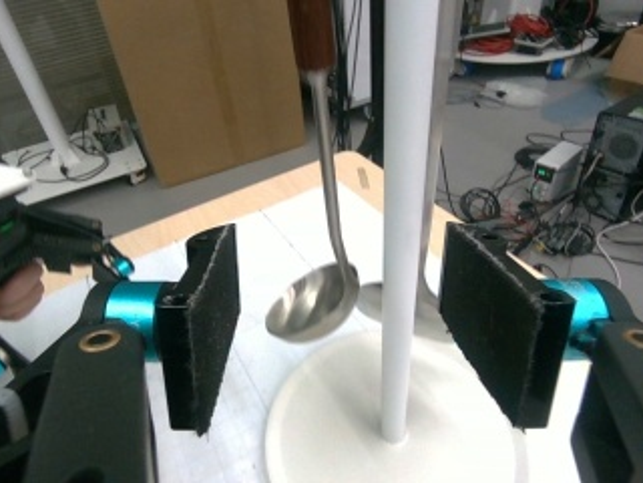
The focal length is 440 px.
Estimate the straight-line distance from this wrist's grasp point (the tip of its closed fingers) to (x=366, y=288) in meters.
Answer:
0.190

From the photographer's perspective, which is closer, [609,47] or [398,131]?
[398,131]

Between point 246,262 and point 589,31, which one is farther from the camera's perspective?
point 589,31

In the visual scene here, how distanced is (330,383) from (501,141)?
1.972m

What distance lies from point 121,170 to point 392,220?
6.621ft

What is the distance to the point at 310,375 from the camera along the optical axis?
1.325 feet

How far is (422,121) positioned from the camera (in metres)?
0.180

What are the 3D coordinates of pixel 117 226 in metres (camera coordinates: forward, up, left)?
(1.757, 0.062, 0.844)

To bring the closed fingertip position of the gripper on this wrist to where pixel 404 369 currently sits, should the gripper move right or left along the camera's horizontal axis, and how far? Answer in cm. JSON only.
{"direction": "right", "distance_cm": 5.2}

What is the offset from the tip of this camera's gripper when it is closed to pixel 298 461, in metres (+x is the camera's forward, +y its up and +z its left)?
(0.231, -0.168, 0.021)

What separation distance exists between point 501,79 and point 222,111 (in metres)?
1.710

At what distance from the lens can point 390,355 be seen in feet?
0.919

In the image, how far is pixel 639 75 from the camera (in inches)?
87.45

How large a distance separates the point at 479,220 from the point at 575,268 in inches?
13.21

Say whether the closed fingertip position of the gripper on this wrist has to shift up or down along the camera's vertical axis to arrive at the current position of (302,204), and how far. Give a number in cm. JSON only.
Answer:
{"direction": "up", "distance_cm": 6.1}

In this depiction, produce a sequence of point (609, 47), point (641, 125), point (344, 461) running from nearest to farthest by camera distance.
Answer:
point (344, 461) < point (641, 125) < point (609, 47)

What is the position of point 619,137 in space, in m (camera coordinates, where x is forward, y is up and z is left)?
(1.415, 0.324, -0.932)

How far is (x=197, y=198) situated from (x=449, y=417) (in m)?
1.676

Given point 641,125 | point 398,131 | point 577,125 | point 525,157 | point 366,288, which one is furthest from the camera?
point 577,125

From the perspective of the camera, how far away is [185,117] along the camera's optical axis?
6.029 ft

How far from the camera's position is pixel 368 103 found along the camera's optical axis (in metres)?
2.243

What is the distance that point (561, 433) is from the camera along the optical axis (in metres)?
0.358

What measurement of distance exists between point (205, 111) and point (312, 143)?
566 mm

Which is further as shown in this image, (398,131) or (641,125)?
(641,125)

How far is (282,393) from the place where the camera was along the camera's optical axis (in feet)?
1.282

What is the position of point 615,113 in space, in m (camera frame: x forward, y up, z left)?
(1.408, 0.398, -0.916)

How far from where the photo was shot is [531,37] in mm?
2598
